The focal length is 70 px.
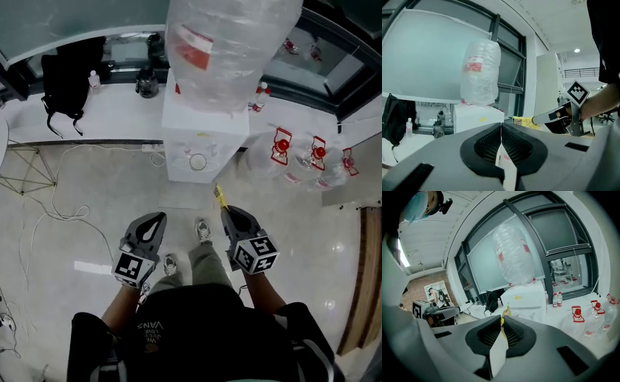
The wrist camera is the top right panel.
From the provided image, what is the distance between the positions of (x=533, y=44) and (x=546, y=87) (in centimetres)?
124.1

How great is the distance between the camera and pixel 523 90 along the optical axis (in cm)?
173.2

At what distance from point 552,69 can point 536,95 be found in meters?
0.655

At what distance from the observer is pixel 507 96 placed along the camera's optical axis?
2088 mm

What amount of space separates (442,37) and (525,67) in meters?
1.842

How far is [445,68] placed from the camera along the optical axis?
789mm

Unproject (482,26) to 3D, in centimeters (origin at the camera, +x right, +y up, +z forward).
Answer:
(-39.2, 141.9, 106.8)

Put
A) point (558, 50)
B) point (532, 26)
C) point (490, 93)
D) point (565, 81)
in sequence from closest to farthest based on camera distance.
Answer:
point (490, 93) < point (532, 26) < point (558, 50) < point (565, 81)

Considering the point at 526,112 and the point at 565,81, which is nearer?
the point at 526,112

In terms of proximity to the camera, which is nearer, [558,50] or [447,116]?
[447,116]

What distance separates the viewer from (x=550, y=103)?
1253mm

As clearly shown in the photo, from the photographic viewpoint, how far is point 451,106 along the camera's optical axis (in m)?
0.971

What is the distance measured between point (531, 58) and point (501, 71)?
2.947 ft

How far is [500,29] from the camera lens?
1337 millimetres

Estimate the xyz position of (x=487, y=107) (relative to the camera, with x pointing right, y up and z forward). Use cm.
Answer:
(-10.5, -9.2, 56.3)

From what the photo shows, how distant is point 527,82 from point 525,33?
1514 mm

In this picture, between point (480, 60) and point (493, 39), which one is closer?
point (480, 60)

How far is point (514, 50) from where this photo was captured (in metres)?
1.418

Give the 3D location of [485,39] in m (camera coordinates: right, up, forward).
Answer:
(-0.122, 0.429, 0.447)

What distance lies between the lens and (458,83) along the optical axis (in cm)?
93.1

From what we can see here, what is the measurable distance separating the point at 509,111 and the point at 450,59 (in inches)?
72.68

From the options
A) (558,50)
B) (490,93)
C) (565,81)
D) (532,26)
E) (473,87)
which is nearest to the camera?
(473,87)

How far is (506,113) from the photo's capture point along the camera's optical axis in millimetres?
2140
